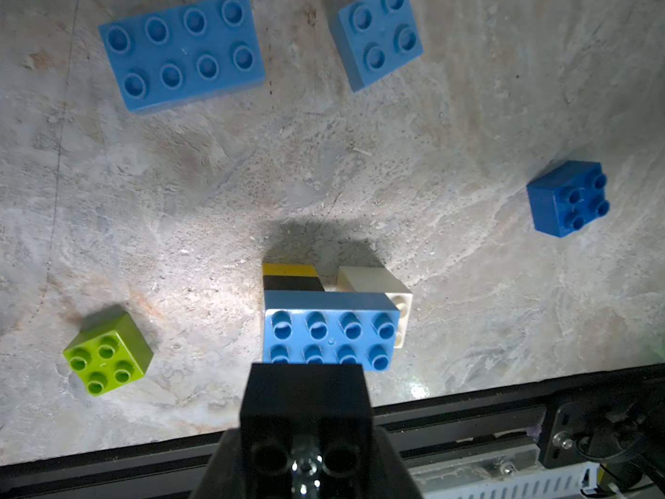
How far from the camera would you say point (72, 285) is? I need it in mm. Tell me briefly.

The range from the camera to point (72, 285) is 165 millimeters.

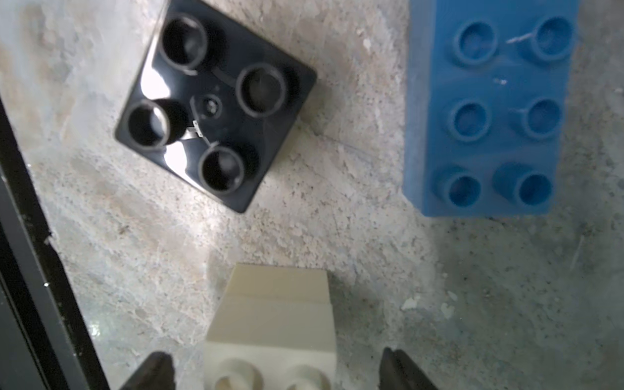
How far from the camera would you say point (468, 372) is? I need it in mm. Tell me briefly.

The range from the camera to point (468, 372) is 129 millimeters.

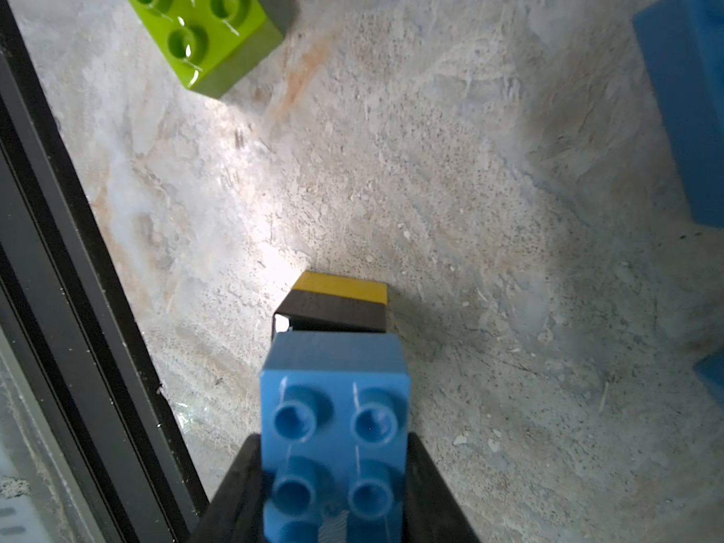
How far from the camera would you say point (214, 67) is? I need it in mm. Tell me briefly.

The range from the camera to point (214, 67) is 95 millimeters.

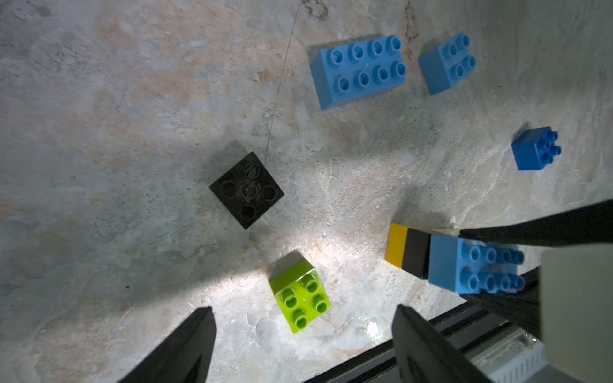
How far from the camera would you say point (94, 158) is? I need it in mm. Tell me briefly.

The range from the camera to point (94, 158) is 117 millimeters.

